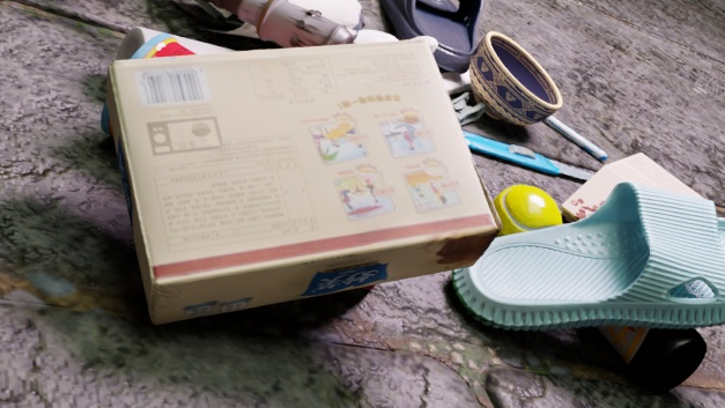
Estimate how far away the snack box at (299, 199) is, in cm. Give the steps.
Opposite edges: (128, 204), (466, 144)
Real size ≈ 21.3 cm
Apparent size = √((466 − 128)² + (204 − 144)²) = 343 px
Focal length ≈ 1060 px
Distance = focal length × real size / apparent size = 1060 × 21.3 / 343 = 65.8 cm
